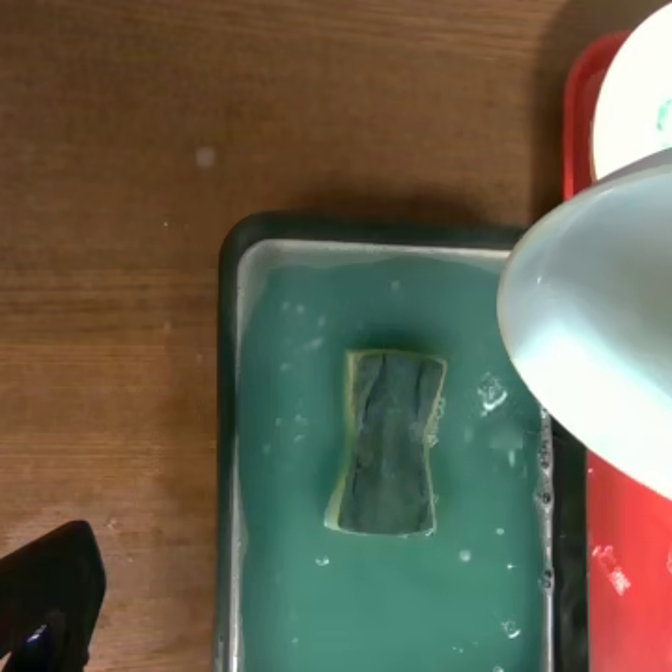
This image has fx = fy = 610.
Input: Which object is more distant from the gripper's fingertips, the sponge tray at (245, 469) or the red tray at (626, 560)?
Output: red tray
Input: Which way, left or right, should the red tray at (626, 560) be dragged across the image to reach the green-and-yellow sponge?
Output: left
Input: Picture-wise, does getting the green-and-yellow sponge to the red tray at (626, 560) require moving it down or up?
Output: down
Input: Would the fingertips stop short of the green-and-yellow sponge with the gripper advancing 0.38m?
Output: no
